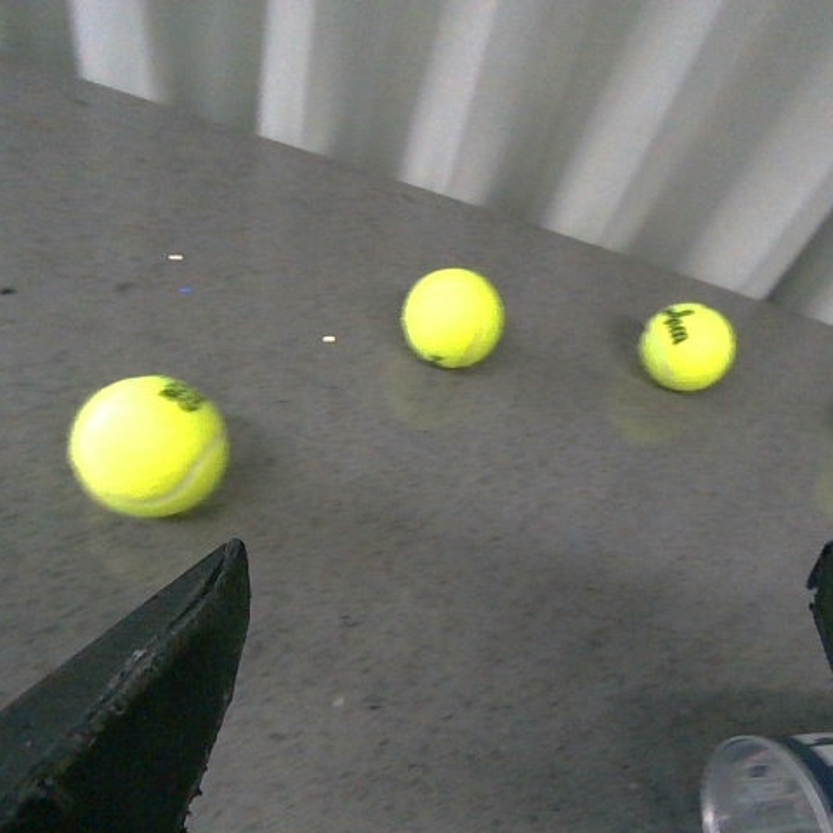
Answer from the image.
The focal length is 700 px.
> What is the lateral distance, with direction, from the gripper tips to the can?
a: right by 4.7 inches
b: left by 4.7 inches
a
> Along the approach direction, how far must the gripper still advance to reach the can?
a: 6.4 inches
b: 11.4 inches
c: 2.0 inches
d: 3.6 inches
d
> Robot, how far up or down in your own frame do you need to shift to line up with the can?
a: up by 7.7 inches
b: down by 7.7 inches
b
